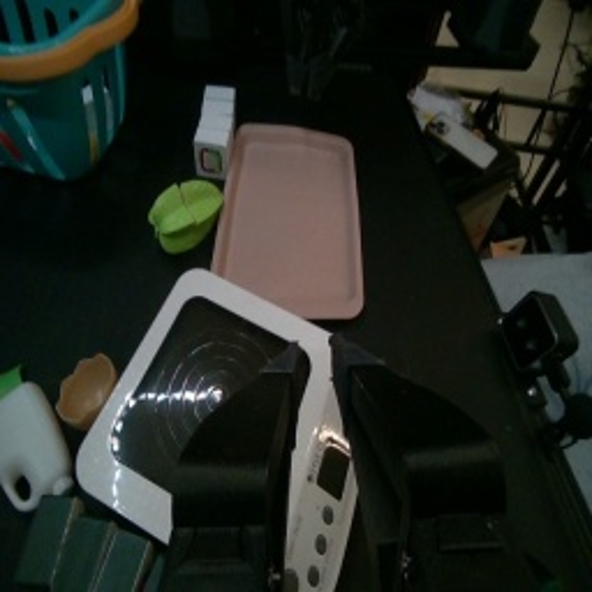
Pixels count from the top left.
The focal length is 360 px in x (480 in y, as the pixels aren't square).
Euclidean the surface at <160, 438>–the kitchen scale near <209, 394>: 3.8 centimetres
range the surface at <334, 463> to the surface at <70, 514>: 16.4 centimetres
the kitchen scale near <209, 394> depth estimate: 25.8 centimetres
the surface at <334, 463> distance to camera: 24.2 centimetres
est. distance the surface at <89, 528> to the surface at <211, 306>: 13.7 centimetres
